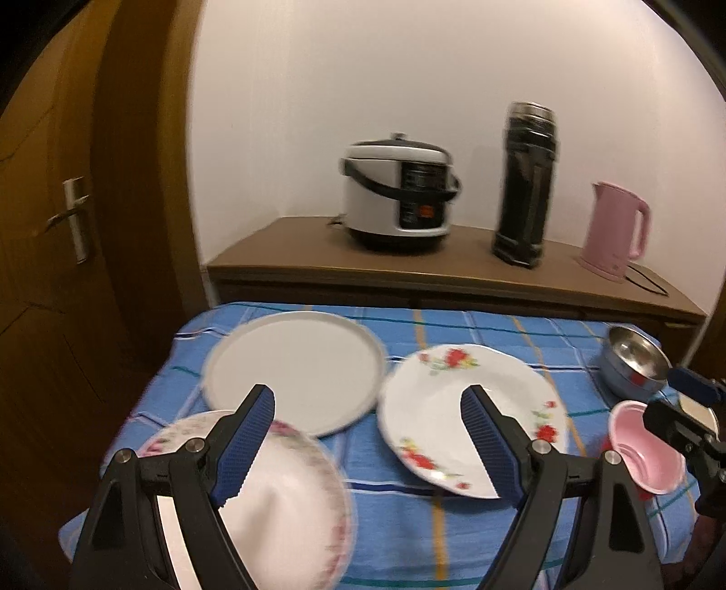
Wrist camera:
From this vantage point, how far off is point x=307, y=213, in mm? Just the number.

790

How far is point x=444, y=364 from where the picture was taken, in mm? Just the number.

278

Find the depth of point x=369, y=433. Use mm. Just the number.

224

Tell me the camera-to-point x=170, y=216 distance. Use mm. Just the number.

324

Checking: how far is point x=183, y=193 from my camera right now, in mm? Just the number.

337

